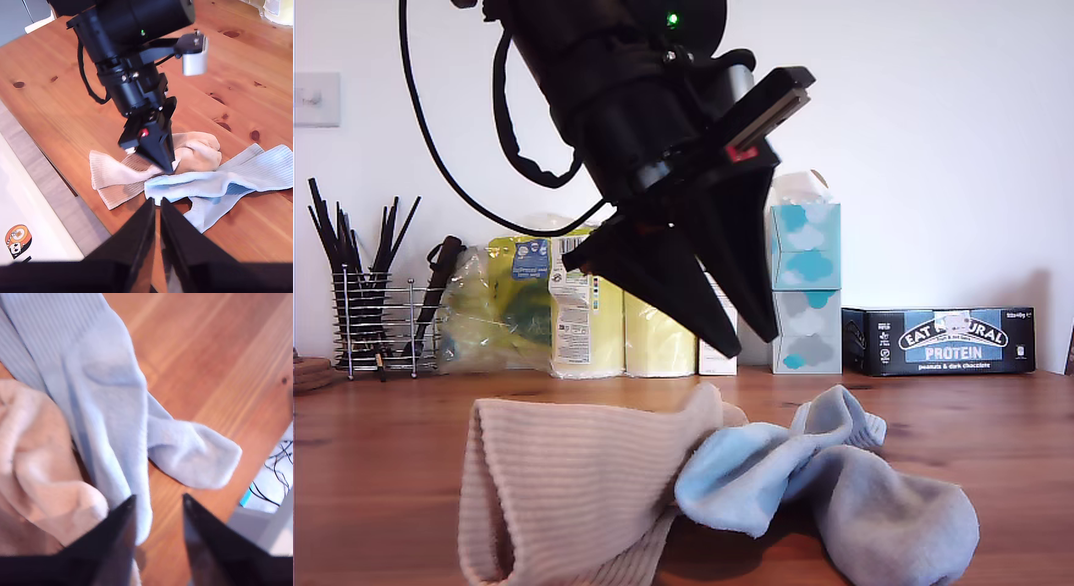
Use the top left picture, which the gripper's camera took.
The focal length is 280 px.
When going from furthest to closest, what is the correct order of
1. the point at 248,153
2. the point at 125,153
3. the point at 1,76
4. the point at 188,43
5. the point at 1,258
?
the point at 1,76
the point at 125,153
the point at 248,153
the point at 1,258
the point at 188,43

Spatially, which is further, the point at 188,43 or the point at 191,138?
the point at 191,138

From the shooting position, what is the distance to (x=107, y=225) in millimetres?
420

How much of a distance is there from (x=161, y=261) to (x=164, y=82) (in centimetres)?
23.9

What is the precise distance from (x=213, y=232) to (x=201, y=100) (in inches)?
10.60

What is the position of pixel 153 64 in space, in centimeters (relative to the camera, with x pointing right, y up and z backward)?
(0.7, 8.7, -29.7)

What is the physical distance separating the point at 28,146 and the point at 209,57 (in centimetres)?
118.9

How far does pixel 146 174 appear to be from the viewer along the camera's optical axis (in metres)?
0.44

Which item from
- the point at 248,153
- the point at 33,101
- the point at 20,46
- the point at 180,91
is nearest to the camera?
the point at 248,153

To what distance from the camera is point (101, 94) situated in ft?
1.99

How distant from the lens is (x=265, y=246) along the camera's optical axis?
37.2 cm

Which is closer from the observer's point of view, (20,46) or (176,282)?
(176,282)

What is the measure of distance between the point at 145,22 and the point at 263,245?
31.9cm

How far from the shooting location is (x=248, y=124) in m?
0.50

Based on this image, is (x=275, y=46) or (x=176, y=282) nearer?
(x=176, y=282)

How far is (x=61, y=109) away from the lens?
1.944 ft

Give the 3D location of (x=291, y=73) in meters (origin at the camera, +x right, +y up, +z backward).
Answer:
(0.301, 0.152, -0.567)

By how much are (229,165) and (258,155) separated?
48 mm

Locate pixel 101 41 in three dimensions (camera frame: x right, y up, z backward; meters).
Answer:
(-0.043, 0.099, -0.265)

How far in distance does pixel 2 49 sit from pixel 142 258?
84.3cm

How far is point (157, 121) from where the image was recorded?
286 millimetres

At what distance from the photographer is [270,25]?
678 mm

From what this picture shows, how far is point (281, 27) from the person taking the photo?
66.5cm
